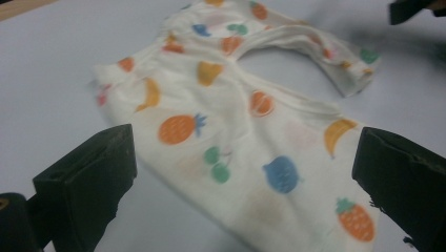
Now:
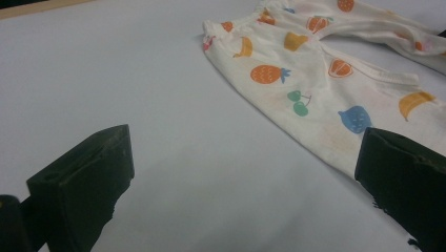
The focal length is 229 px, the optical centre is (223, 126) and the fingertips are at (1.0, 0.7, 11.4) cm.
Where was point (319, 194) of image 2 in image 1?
out of view
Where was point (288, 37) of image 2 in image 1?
[201, 68]
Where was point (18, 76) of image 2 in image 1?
out of view
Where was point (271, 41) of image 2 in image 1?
[182, 74]
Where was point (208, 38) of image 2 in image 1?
[101, 89]
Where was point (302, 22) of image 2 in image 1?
[214, 45]
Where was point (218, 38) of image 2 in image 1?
[116, 84]
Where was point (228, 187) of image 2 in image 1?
out of view
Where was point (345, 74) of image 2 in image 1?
[266, 110]
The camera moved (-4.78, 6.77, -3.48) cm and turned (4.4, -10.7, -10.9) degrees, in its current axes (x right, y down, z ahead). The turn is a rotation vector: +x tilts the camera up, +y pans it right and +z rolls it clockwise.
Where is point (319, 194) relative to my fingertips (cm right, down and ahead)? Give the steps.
Match in image 1: out of view, so can't triangulate
Depth ≈ 15.4 cm
Right of the camera = (x - centre x) * depth / focal length = (319 - 223) * 15.4 / 229 = 6.5 cm
Down from the camera = (y - centre y) * depth / focal length = (194 - 126) * 15.4 / 229 = 4.6 cm
Offset = (right, down, depth) - fingertips = (6.5, 4.6, 15.4) - (1.0, 0.7, 11.4) = (5.5, 3.9, 4.0) cm
Between the fingers? no
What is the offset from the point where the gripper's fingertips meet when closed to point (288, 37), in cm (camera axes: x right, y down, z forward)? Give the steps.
Match in image 1: (201, 68)
Lens distortion: small
With the camera's turn undone = (201, 68) rotated by (-4.4, 10.7, 10.9) degrees = (253, 87)
Disparity in y = 87 - 37 = 50 px
Pixels from centre = 87 - 126 = -39 px
Depth = (focal length * move down - pixels from centre * move ahead) / disparity = (229 * 6.77 - (-39) * (-3.48)) / 50 = (1550.33 - 135.72) / 50 = 1414.61 / 50 = 28.3 cm
Right of the camera ≈ 8.1 cm
Down from the camera ≈ -11.1 cm
Offset = (right, down, depth) - fingertips = (8.1, -11.1, 28.3) - (1.0, 0.7, 11.4) = (7.1, -11.8, 16.9) cm
Between the fingers? no
